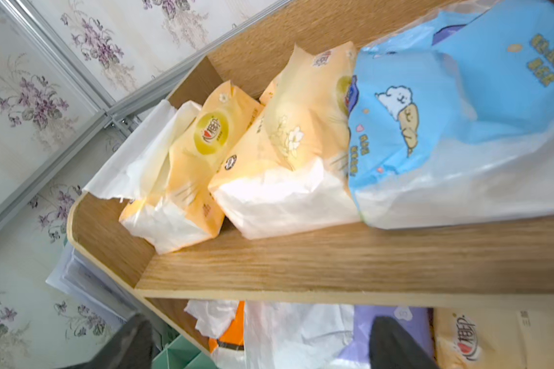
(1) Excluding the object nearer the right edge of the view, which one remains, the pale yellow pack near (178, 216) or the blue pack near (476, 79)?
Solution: the pale yellow pack
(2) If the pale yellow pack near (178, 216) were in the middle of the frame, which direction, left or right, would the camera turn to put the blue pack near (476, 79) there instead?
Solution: right
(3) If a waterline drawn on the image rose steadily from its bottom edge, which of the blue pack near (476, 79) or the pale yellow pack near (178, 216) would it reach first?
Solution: the pale yellow pack
